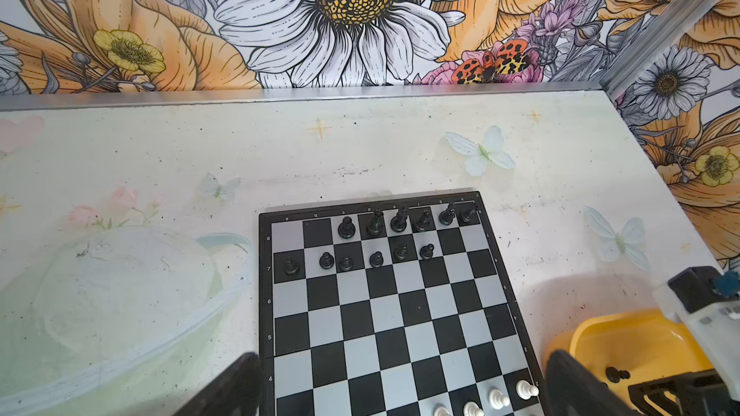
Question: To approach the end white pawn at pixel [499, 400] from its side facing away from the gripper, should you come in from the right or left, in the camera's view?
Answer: right

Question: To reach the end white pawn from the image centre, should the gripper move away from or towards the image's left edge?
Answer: away from

